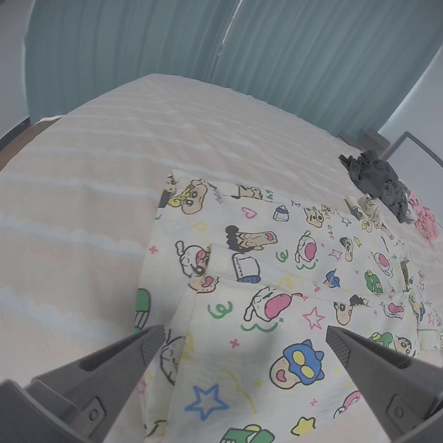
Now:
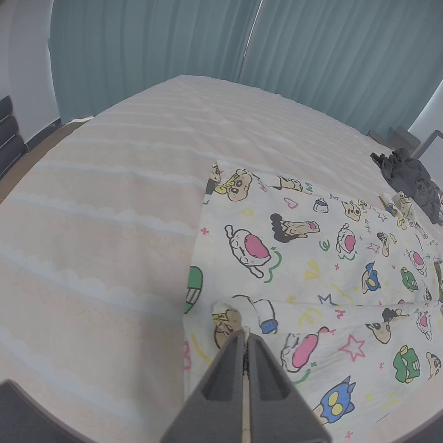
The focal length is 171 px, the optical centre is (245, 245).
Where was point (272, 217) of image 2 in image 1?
[228, 229]
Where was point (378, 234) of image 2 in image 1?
[341, 240]
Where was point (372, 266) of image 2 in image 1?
[334, 273]
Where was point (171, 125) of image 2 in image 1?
[131, 130]
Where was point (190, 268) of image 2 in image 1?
[138, 290]
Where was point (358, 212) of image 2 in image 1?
[321, 218]
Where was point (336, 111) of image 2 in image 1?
[307, 113]
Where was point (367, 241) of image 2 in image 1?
[329, 247]
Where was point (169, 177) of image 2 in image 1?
[122, 189]
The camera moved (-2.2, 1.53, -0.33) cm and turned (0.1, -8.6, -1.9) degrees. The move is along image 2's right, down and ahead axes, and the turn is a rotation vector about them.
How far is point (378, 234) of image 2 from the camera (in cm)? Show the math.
Match in image 1: (341, 240)
Lens distortion: too large to triangulate
Estimated depth ≈ 24.8 cm
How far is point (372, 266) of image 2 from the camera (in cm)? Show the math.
Match in image 1: (334, 273)
Lens distortion: too large to triangulate
Estimated depth ≈ 20.3 cm
